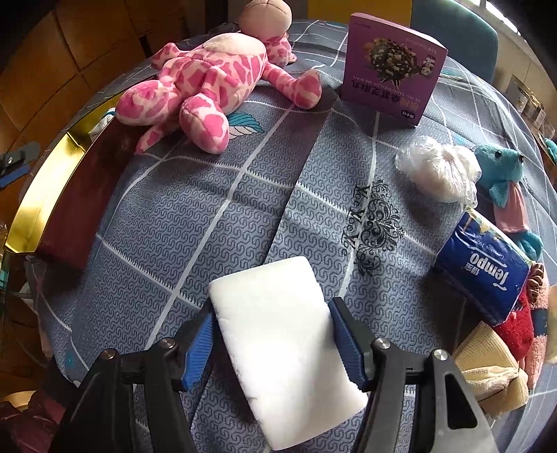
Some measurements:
the giraffe at (211, 87) farther than the white sponge block at (275, 345) by:
2 inches
camera-nearest of point (332, 89) and point (154, 317):
Point (154, 317)
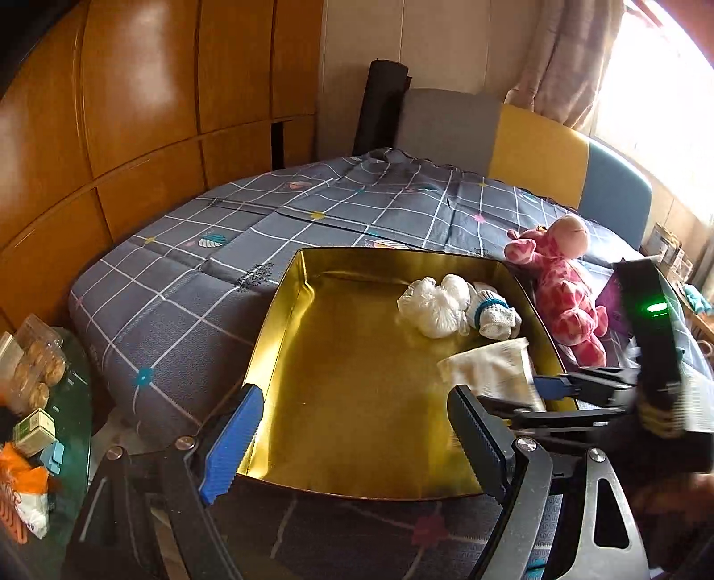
camera-nearest of the pink spotted plush toy at (567, 290) and point (541, 184):
The pink spotted plush toy at (567, 290)
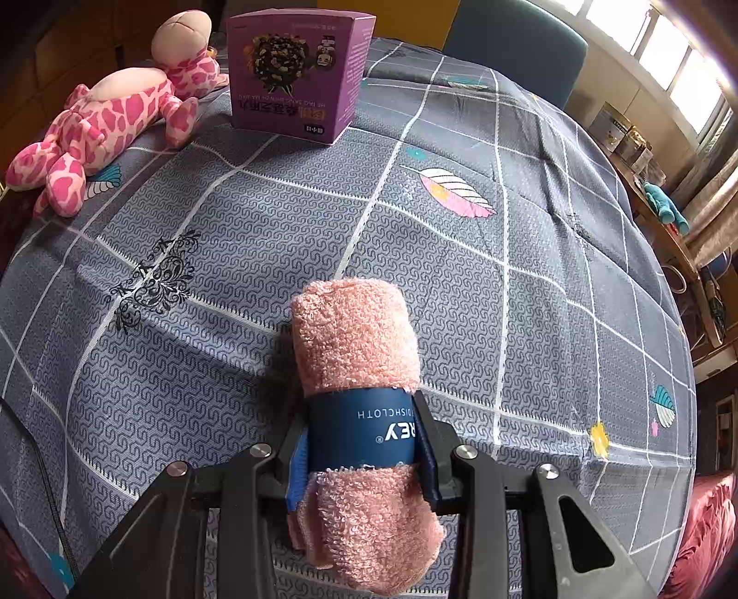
camera-nearest of point (343, 274) and the peach towel at (355, 337):
The peach towel at (355, 337)
